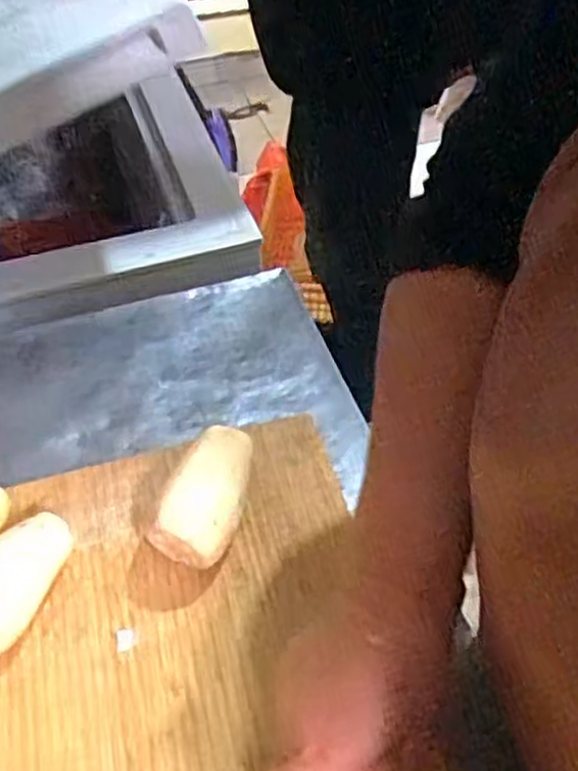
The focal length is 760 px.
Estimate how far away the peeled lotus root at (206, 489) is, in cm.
49.9
